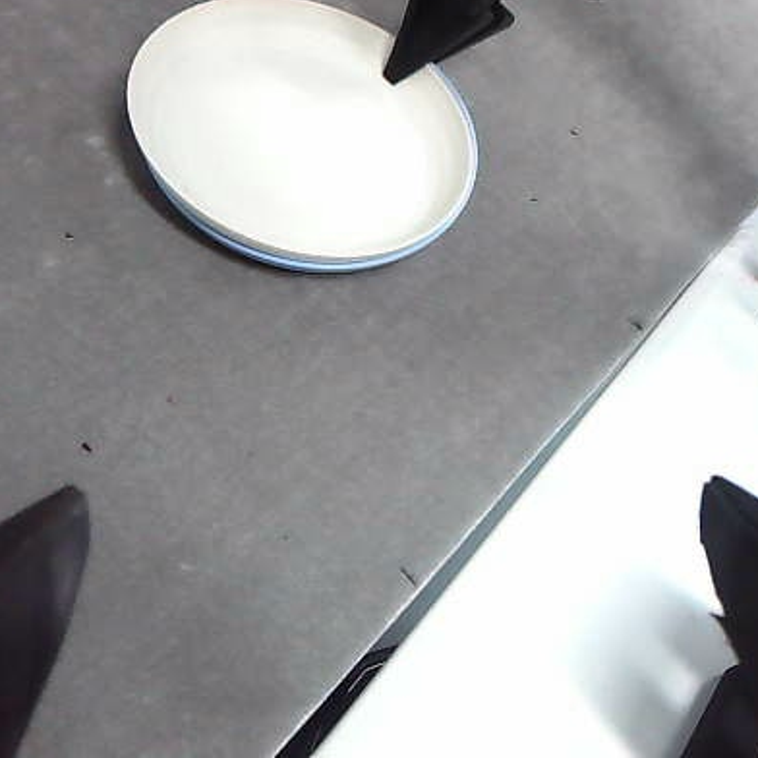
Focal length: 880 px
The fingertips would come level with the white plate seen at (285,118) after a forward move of 0.44 metres.
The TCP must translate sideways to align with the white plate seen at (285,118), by 0.07 metres to the left.
